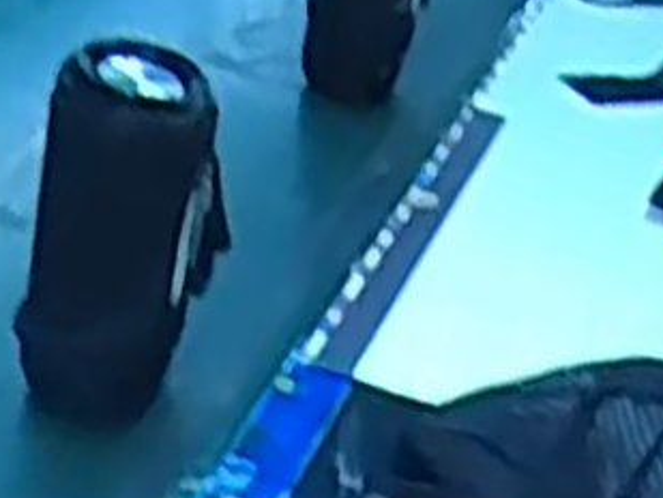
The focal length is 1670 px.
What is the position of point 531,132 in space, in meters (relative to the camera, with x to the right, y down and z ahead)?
(0.113, -0.066, 0.939)

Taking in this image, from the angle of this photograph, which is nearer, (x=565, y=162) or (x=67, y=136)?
(x=67, y=136)

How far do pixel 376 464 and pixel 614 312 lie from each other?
0.988 ft

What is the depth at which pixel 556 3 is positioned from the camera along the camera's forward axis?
1092 mm

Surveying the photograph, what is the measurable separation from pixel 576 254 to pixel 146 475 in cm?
30.6

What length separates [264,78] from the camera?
0.962 metres

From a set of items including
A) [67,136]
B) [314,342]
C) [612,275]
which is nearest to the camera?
[67,136]

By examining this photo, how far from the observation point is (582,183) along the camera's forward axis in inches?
34.66

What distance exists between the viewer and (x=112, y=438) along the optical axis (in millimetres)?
670

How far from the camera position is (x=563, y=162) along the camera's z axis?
2.964 ft

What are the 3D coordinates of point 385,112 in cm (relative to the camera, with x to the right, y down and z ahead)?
(3.1, -7.8, 94.9)

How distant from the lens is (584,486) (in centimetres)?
59.4

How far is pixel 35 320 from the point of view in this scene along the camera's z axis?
0.650m

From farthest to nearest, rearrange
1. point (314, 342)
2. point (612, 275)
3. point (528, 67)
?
point (528, 67) > point (612, 275) > point (314, 342)

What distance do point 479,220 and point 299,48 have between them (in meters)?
0.171

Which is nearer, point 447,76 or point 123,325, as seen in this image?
point 123,325

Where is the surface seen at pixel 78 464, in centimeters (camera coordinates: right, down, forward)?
(-9.9, 8.5, 65.8)

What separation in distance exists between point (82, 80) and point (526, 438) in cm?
21.4

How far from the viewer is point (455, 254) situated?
90.3 cm

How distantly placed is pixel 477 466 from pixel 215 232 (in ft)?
0.454

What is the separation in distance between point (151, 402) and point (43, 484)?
6.0cm

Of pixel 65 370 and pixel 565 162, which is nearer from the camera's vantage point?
pixel 65 370

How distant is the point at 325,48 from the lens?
958 millimetres
